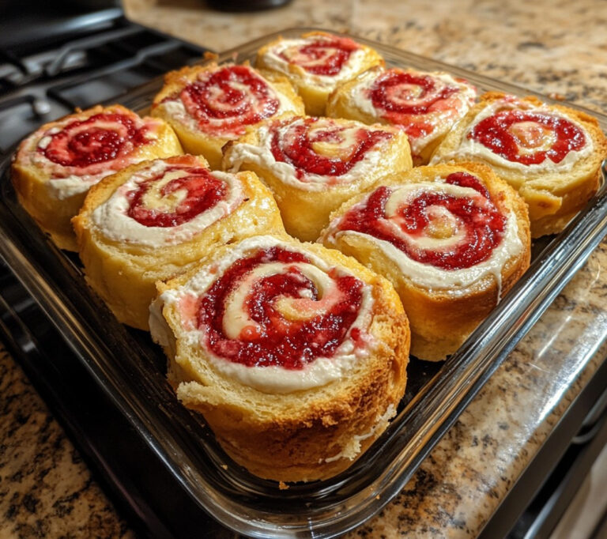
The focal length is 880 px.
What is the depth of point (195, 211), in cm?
33.0
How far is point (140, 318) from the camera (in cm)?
32.8
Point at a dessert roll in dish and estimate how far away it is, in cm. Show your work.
Location: (284, 354)
Opposite edges: (175, 278), (386, 423)
Size in the image = sqrt((386 - 175)^2 + (423 - 278)^2) = 256 px
Actual size ≈ 8.2 cm
Distance from the camera = focal length * actual size / size in the image = 880 * 8.2 / 256 = 28.2 cm
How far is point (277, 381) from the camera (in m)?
0.27
